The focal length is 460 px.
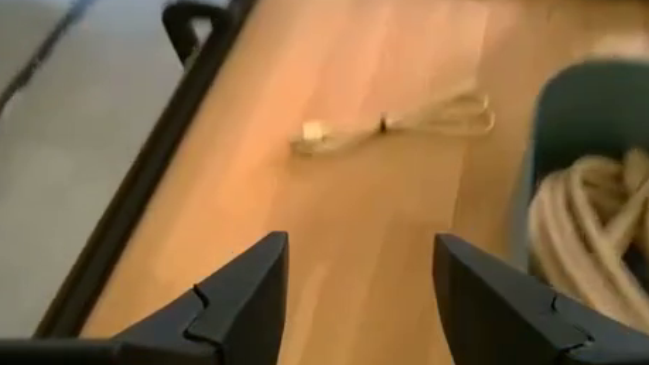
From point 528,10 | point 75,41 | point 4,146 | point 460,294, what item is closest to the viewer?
point 460,294

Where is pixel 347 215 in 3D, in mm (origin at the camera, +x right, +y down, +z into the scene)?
(17, 26, 359)

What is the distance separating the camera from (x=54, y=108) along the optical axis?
1.564 metres

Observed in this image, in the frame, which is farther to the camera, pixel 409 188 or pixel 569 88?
pixel 409 188

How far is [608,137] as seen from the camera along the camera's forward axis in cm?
30.1

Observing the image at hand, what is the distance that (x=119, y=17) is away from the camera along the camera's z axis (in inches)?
70.39

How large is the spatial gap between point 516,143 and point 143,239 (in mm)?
314

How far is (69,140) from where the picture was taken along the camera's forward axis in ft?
4.869

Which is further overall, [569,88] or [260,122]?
[260,122]

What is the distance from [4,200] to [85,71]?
542 mm

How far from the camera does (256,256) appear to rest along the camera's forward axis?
0.294 feet

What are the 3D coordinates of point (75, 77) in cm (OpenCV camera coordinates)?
(-90.7, -38.4, 163.4)

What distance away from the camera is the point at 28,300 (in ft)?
4.000

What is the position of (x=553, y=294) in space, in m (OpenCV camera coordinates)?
(0.037, 0.018, 0.074)

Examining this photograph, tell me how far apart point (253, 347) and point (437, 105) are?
36.5 cm

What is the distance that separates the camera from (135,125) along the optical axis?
149.6 cm

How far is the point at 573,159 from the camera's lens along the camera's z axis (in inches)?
12.41

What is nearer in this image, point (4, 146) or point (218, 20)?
point (218, 20)

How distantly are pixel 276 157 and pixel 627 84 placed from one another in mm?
254

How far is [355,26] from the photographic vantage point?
1.530 feet

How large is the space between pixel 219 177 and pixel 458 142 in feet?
0.668

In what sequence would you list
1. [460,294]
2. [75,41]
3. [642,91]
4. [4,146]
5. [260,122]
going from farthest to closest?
[75,41], [4,146], [260,122], [642,91], [460,294]

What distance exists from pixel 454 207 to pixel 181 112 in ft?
0.817
